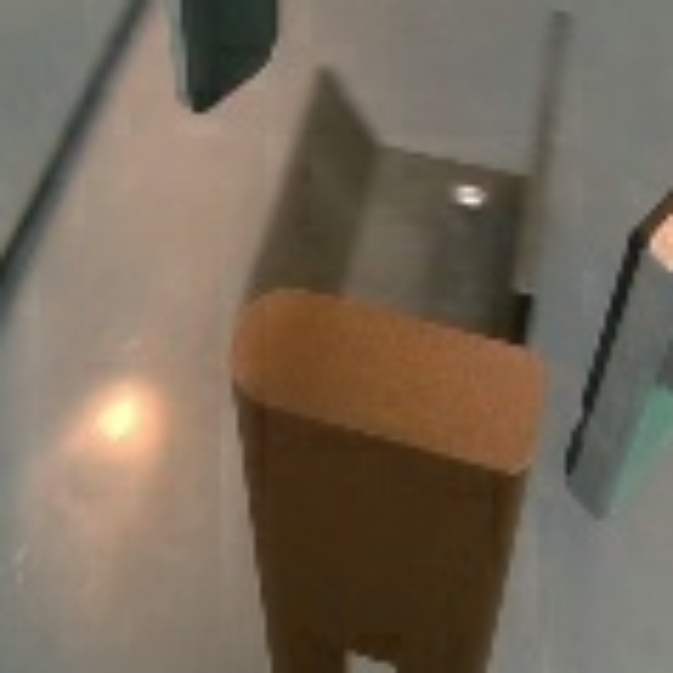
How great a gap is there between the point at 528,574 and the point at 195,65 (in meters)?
0.21

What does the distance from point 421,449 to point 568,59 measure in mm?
339

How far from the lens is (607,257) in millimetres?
398

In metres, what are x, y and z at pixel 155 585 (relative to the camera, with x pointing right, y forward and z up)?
(-0.066, 0.321, -0.069)

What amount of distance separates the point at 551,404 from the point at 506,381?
19.2cm

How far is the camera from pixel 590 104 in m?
0.45

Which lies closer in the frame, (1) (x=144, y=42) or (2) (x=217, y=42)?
(2) (x=217, y=42)

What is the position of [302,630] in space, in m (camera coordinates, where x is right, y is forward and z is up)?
(-0.009, 0.229, -0.058)

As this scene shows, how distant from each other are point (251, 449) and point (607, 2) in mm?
379

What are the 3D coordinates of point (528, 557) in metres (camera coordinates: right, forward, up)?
(0.071, 0.325, -0.062)

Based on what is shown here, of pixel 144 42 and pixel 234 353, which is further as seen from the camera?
pixel 144 42

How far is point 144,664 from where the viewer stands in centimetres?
30.6

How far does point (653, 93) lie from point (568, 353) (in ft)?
0.47

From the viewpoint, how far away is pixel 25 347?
0.38 meters

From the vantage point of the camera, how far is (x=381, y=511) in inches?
7.27

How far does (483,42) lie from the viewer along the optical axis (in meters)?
0.47

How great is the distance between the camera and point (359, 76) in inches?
18.13

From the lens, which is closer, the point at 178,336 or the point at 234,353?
the point at 234,353

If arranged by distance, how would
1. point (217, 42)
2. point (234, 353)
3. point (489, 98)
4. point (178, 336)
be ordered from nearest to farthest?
point (217, 42), point (234, 353), point (178, 336), point (489, 98)

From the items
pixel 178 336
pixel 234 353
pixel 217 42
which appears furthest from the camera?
pixel 178 336

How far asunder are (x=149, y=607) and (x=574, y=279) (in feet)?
0.69

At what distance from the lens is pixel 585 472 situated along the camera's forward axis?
12.6 centimetres

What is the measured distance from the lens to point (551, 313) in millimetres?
382
